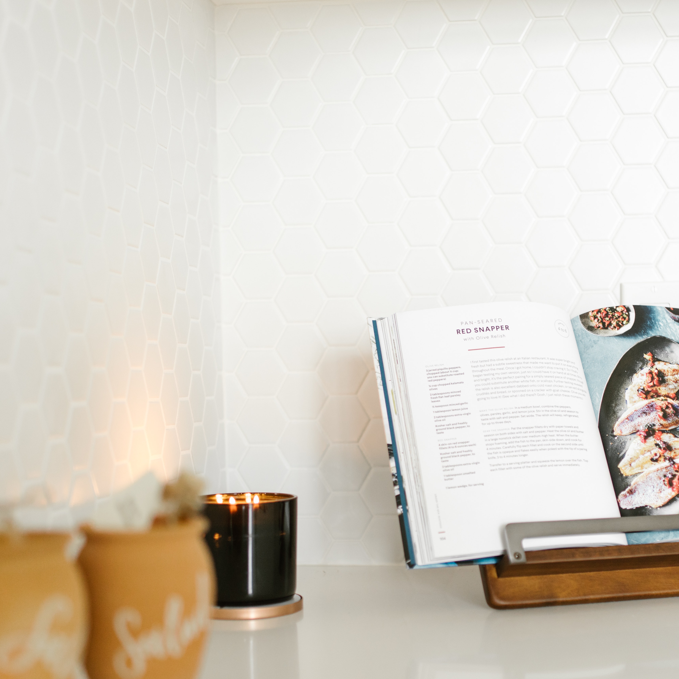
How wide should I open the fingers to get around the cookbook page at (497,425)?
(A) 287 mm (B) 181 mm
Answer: (B) 181 mm
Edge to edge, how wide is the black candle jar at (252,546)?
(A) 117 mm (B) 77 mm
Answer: (B) 77 mm
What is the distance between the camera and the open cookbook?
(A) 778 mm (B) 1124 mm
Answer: (B) 1124 mm
